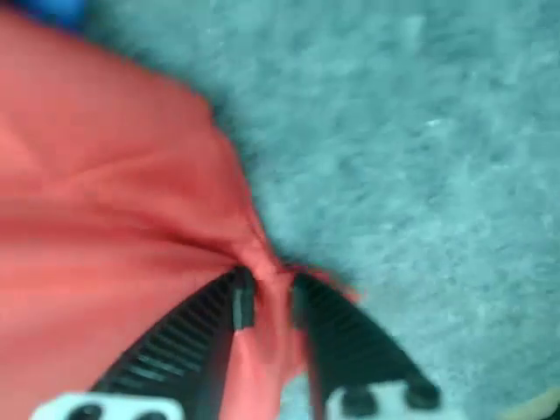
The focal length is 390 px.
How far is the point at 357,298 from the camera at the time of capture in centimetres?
12.5

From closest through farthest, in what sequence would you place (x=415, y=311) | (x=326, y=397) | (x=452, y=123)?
1. (x=326, y=397)
2. (x=452, y=123)
3. (x=415, y=311)

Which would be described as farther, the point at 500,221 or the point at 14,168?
the point at 500,221

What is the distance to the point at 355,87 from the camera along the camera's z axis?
0.313 ft

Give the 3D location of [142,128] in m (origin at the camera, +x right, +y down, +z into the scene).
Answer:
(-0.033, -0.020, 0.096)

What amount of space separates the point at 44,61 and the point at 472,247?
0.397 ft

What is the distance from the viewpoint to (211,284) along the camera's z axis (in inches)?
4.58

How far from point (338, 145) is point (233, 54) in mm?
34

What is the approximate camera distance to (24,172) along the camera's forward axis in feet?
0.319

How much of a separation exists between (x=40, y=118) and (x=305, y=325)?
0.081 meters

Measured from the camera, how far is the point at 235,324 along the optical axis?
11.6 centimetres

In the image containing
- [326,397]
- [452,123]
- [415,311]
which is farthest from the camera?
[415,311]

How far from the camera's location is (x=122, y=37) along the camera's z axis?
8.7 centimetres

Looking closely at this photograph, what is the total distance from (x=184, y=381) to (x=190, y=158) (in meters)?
0.053

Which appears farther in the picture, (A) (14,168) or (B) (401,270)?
(B) (401,270)

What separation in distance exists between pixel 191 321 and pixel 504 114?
0.320 ft

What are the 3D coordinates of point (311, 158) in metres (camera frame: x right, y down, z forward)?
(0.008, -0.013, 0.102)

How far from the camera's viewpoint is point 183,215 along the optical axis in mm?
110

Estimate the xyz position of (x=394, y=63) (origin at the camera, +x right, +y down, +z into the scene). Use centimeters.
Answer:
(2.8, -3.5, 9.5)

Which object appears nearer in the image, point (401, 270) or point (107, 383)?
point (107, 383)

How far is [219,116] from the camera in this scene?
0.098m

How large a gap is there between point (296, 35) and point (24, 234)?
0.278 ft

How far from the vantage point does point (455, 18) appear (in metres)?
0.092
